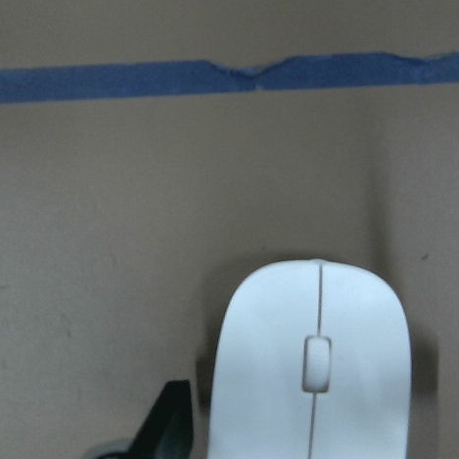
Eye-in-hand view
How far do the fingertips need to slide left or right to match up with the white mouse located at [310, 372]? Answer in cm.
left by 0.7
Camera-to-white mouse located at [310, 372] range? Answer in cm. Number only.
13.0
